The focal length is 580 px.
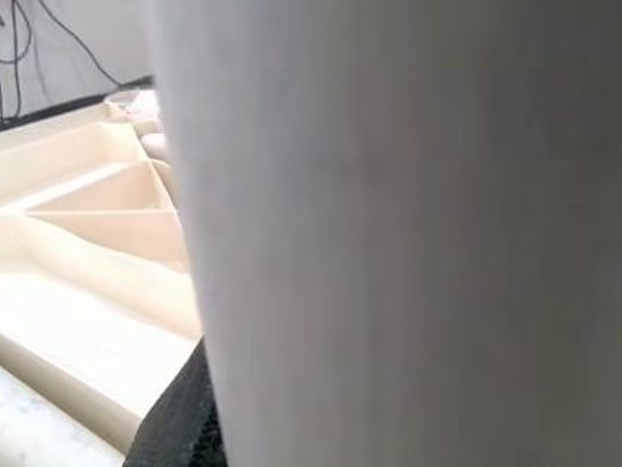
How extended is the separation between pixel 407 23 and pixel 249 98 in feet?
0.043

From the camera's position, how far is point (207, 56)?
0.148 feet

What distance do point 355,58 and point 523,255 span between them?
20 mm

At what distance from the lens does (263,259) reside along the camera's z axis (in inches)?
2.02

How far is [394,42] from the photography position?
41 mm

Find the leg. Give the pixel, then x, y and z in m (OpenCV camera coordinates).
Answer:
[464, 213], at (0.012, -0.002, 0.045)

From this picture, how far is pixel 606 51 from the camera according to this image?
1.55 inches

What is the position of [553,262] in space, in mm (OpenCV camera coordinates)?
(20, 2, 46)

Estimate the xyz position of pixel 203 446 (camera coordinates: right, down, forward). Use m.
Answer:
(-0.011, 0.023, 0.064)

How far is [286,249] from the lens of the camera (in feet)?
0.164

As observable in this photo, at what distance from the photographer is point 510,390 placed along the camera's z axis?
51 mm

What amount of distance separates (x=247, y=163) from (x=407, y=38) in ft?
0.053

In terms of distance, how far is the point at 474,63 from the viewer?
4.0 cm

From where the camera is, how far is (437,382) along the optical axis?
0.168 ft

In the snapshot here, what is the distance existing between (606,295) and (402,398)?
20mm
